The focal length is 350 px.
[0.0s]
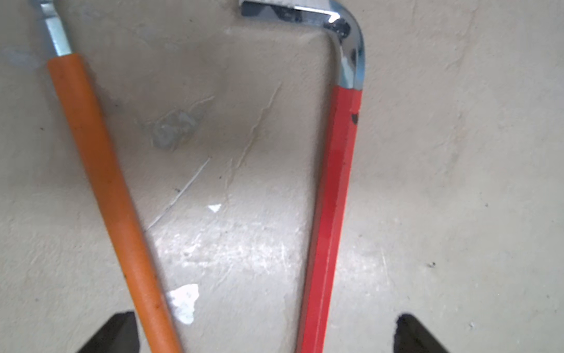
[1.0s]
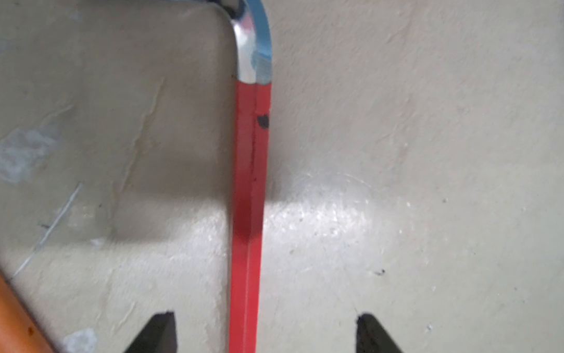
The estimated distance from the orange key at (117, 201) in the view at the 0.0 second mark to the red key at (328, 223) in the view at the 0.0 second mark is 81 mm.
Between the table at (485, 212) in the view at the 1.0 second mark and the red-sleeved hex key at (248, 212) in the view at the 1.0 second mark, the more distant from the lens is the table.
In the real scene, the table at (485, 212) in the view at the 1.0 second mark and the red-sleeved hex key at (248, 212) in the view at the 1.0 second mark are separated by 103 mm, point to point.
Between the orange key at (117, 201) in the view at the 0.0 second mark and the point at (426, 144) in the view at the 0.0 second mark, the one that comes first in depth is the orange key at (117, 201) in the view at the 0.0 second mark.
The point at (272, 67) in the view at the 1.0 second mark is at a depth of 106 mm.
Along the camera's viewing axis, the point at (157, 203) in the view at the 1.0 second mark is 114 mm out.
